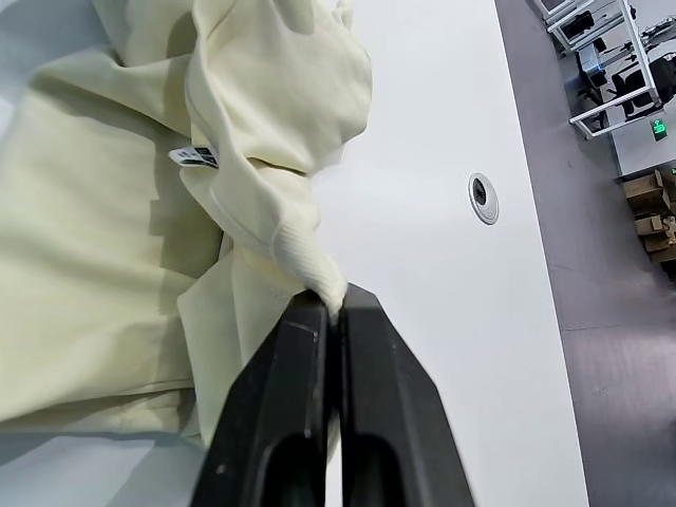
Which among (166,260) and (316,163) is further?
(316,163)

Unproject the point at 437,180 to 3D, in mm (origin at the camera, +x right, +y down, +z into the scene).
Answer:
(93, -84, 298)

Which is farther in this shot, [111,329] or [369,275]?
[369,275]

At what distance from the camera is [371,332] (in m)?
0.07

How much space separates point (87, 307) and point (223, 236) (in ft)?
0.20

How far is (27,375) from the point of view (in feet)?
0.34

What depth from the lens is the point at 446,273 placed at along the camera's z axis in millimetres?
277

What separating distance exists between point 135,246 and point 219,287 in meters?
0.04

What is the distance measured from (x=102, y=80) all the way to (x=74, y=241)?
68mm

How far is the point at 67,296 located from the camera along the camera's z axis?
0.389 feet

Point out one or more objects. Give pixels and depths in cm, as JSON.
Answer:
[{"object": "shirt", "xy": [105, 211], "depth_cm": 13.1}]

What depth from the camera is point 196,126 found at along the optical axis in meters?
0.14

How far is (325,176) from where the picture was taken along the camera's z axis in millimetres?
212

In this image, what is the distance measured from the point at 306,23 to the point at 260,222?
5.01 inches

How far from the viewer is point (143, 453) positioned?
0.12 metres

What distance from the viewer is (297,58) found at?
16.2 centimetres

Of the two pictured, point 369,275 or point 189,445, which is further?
point 369,275

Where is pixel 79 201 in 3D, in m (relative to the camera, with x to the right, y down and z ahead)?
(-0.101, -0.027, 0.125)
